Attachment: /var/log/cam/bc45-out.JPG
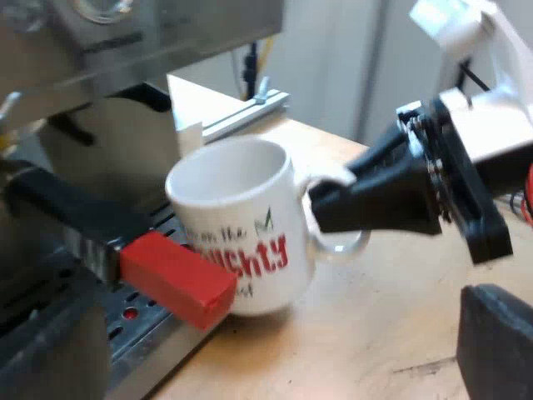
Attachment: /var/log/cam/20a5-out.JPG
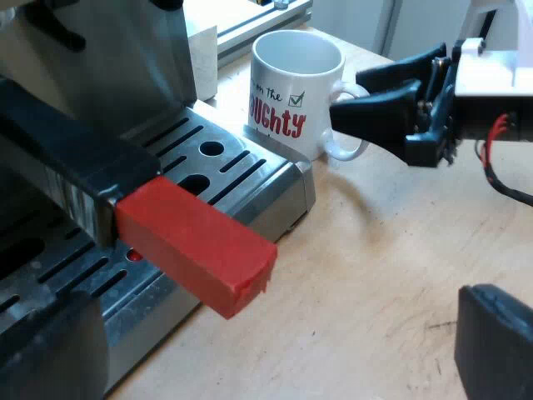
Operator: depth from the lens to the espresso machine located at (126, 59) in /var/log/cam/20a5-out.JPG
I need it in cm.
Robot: 35.6cm
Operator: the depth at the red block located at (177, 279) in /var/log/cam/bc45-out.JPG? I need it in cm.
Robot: 19.2cm
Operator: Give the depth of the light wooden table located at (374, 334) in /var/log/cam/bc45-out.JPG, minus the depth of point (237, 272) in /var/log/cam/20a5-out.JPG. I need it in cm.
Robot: 29.8cm
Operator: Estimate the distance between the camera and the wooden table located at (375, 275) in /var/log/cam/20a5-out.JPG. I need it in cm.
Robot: 38.8cm
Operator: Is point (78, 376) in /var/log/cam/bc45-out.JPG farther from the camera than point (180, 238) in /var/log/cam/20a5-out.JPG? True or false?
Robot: false
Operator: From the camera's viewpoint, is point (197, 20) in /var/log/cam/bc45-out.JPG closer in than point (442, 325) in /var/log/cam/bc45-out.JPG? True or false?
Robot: true
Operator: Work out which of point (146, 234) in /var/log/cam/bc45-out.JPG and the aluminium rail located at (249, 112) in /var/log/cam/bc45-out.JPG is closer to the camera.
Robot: point (146, 234) in /var/log/cam/bc45-out.JPG
